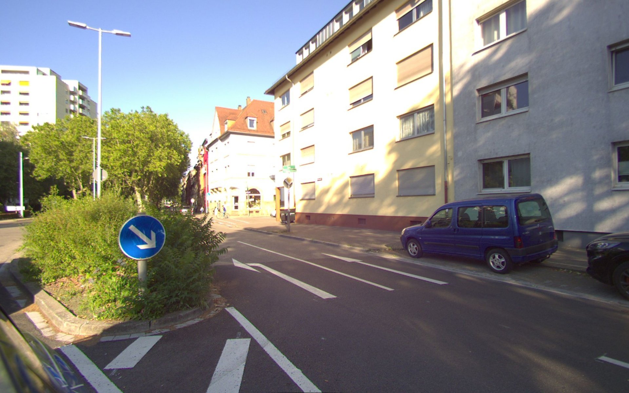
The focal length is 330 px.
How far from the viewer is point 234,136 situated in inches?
1806

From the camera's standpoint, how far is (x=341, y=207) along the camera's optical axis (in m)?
21.5

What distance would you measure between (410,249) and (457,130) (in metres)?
6.35

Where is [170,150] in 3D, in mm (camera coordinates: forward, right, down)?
(45691, -19391, -6116)

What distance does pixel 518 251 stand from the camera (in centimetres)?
726

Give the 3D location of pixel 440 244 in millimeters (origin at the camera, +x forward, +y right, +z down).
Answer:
(9062, 3617, 1324)

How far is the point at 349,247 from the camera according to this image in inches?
485

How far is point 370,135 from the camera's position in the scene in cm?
1957

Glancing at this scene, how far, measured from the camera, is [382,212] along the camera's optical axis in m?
18.0

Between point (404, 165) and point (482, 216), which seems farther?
point (404, 165)

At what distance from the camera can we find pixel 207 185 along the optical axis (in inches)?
2342

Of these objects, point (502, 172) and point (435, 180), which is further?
point (435, 180)

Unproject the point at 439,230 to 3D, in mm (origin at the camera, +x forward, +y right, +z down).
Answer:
(9094, 3623, 940)

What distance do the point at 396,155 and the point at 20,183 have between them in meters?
70.5

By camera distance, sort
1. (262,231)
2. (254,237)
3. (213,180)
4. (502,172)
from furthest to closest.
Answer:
(213,180)
(262,231)
(254,237)
(502,172)

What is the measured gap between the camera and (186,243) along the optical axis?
573cm

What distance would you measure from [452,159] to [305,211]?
13.7 meters

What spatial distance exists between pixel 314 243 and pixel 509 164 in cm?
830

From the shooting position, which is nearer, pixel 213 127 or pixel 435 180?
pixel 435 180

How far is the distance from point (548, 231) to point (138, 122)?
141 ft

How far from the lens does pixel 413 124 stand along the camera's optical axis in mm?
16324

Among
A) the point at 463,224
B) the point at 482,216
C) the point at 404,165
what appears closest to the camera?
the point at 482,216

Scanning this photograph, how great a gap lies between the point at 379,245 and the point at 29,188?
7180 centimetres
